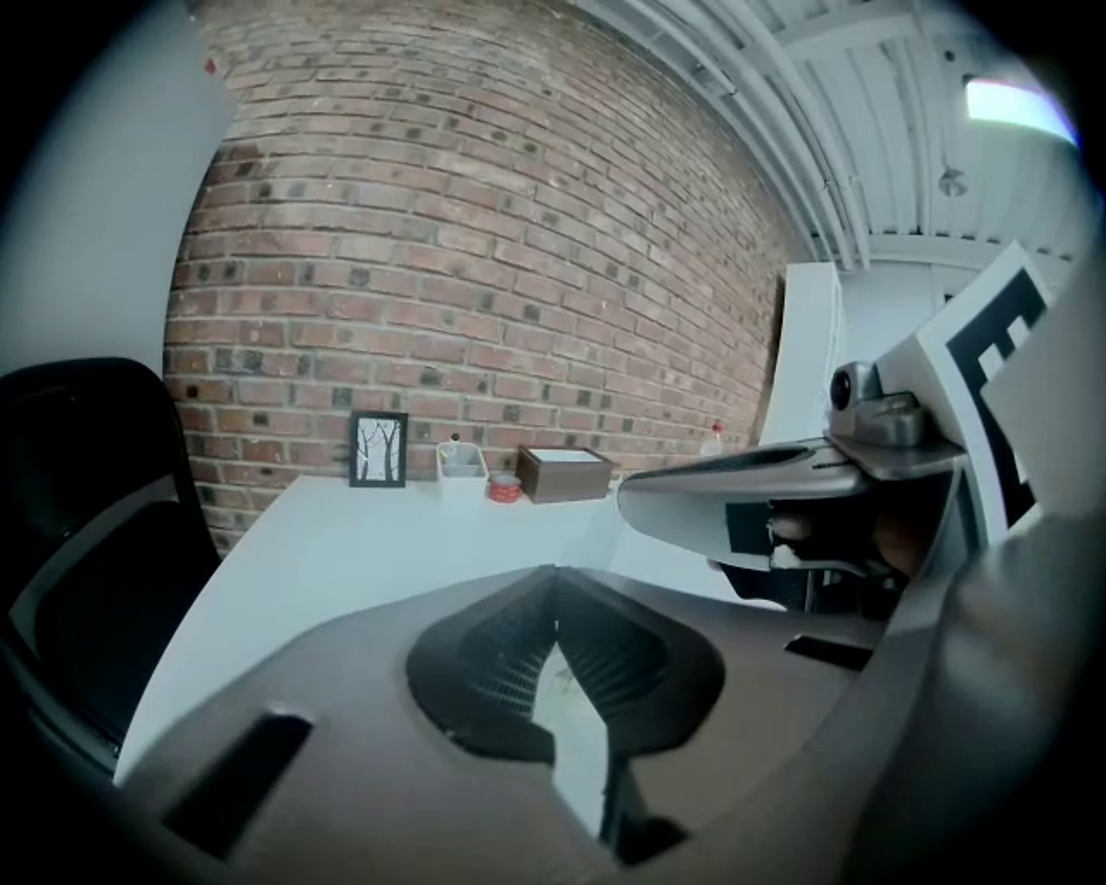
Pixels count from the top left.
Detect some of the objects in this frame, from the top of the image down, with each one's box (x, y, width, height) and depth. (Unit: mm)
- black picture frame: [349, 411, 59, 76]; 449 mm
- clear bottle: [700, 422, 24, 36]; 753 mm
- white container: [435, 442, 54, 63]; 515 mm
- brown tissue box: [517, 446, 98, 57]; 534 mm
- red jar: [489, 474, 31, 29]; 517 mm

